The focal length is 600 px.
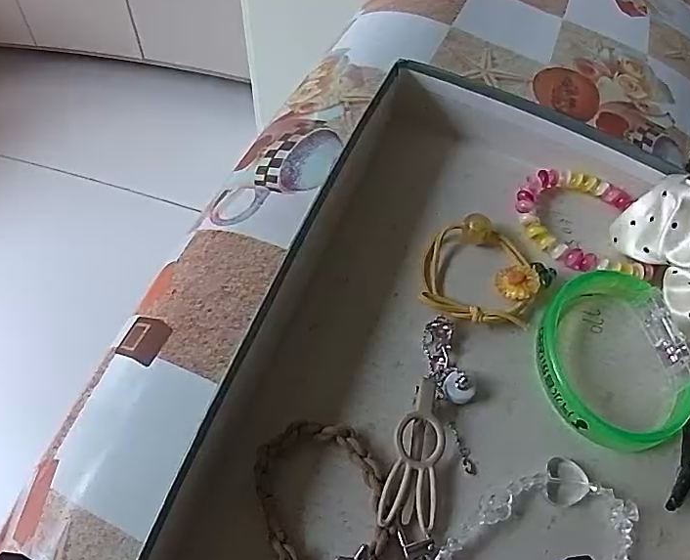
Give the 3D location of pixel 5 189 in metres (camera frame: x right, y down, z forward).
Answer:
(-0.635, -0.197, 1.012)

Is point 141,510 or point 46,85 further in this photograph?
point 46,85

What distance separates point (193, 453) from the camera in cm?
17.9

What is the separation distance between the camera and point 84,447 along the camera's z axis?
0.216 meters

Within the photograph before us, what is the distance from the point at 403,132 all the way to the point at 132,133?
35.39 inches

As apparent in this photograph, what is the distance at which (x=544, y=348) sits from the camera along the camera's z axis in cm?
22.4

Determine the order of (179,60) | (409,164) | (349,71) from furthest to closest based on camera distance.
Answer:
(179,60), (349,71), (409,164)

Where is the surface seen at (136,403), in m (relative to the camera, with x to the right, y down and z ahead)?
(-0.082, 0.047, 0.223)

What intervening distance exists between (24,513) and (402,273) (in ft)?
0.606

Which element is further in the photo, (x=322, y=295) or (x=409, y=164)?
(x=409, y=164)

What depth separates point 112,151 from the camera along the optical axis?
3.418ft

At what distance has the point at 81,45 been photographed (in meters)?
1.080

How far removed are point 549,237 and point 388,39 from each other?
0.534 feet

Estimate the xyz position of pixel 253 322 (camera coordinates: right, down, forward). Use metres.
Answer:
(-0.031, 0.014, 0.201)

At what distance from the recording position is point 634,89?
0.340m

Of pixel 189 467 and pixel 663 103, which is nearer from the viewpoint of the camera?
pixel 189 467

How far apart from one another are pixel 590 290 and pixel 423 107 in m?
0.119

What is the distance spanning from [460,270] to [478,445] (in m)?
0.075

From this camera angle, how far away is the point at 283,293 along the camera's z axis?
0.219m

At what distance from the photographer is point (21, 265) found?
0.929 m

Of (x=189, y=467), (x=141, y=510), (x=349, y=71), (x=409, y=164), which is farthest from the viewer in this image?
(x=349, y=71)

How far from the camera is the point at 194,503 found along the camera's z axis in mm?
188

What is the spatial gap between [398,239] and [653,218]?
11.2 cm
